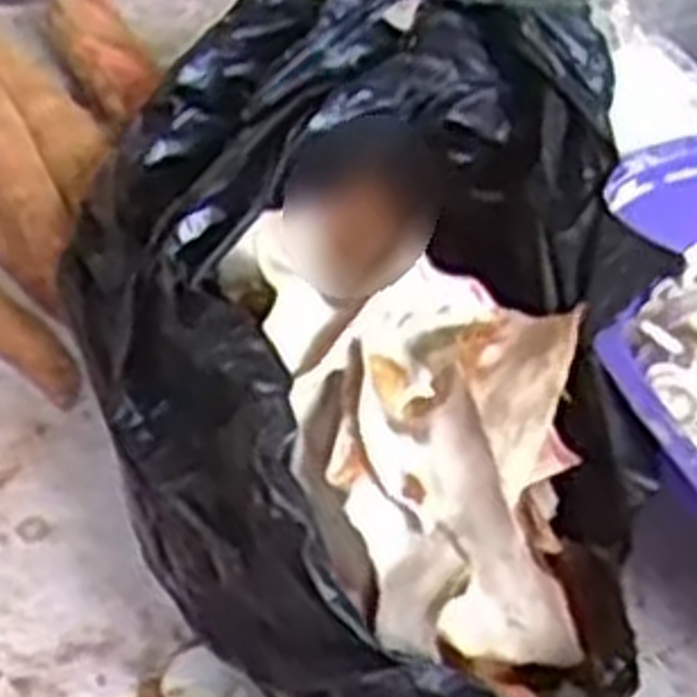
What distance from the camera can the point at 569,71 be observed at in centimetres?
62.4

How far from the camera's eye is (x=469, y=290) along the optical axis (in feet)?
1.94

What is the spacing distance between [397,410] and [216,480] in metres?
0.08

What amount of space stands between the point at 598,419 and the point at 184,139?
19.2 centimetres

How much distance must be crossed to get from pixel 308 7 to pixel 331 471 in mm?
214

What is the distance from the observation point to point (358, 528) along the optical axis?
0.50m

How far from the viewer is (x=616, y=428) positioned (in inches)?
21.65

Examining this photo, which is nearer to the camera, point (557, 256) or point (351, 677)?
point (351, 677)

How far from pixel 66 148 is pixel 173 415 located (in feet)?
0.64

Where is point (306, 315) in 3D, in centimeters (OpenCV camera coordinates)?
(-1.5, -1.2, 56.5)

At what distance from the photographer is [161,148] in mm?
609

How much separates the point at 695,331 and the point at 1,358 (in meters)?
0.27

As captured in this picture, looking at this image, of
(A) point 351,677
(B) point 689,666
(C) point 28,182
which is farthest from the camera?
(C) point 28,182

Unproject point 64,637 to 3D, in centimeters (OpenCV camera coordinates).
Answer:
(-9.8, 10.0, 54.5)

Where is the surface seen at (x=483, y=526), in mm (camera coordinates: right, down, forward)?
(41, 55, 498)

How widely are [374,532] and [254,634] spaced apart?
51 millimetres

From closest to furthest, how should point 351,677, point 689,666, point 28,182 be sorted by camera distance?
point 351,677
point 689,666
point 28,182

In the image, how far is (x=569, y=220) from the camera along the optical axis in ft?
1.99

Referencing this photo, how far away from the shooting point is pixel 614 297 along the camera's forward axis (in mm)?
583

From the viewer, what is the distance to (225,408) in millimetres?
491

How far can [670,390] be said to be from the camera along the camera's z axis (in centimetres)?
60.9

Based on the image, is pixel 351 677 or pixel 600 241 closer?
pixel 351 677

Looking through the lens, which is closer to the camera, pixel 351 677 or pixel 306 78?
pixel 351 677
